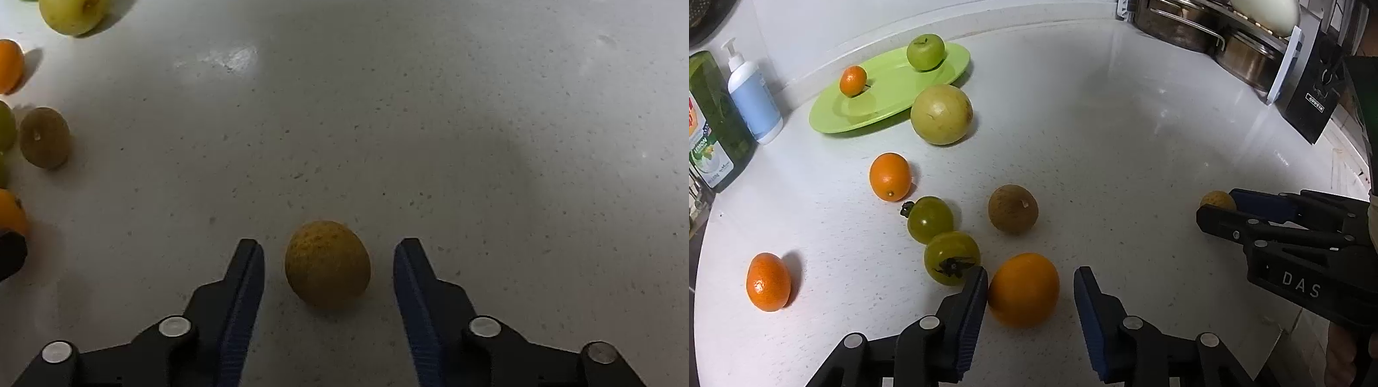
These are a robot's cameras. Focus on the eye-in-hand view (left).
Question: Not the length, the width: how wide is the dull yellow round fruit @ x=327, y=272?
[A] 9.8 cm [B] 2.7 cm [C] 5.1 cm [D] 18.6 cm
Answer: B

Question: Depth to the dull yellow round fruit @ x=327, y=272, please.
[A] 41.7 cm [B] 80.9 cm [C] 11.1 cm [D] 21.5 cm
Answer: C

